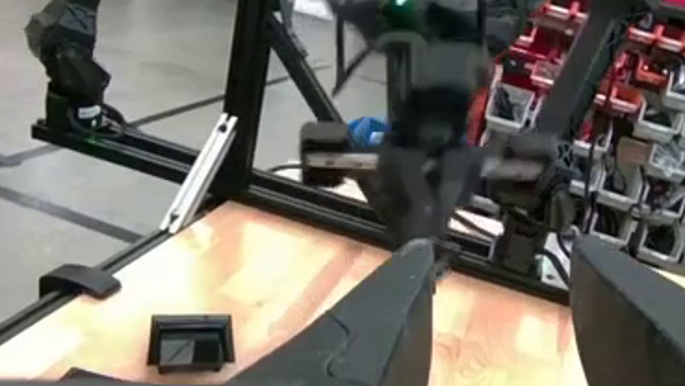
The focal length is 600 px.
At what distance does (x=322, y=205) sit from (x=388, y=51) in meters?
0.364

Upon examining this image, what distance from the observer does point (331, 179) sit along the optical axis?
45.7cm

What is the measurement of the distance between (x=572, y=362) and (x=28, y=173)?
2567mm

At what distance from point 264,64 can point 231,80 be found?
44 mm

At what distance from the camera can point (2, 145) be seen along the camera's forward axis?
2797 millimetres

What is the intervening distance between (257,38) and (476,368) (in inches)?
16.96

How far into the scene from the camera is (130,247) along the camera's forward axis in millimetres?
646

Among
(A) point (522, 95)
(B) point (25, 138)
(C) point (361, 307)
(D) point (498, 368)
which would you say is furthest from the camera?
(B) point (25, 138)

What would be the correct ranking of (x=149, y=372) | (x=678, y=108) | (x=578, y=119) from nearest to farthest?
(x=149, y=372)
(x=578, y=119)
(x=678, y=108)

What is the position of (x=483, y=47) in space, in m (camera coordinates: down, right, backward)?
(-0.112, 0.108, -0.444)

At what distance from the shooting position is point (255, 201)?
77.4 cm

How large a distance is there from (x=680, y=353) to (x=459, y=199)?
0.371 m

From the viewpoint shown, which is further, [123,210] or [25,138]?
[25,138]

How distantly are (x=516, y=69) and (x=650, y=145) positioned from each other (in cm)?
60.3

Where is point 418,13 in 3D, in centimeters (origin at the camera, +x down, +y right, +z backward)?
(-13.2, 5.6, -43.1)

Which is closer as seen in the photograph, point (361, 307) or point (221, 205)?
point (361, 307)

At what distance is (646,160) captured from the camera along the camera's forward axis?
2058 millimetres

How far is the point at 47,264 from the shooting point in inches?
82.52

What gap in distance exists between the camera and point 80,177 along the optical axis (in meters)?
2.696

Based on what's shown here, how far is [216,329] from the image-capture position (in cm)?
52.5

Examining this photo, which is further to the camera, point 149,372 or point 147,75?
point 147,75

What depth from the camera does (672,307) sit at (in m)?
0.071

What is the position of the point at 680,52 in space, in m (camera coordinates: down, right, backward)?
(-0.485, 1.169, -1.900)
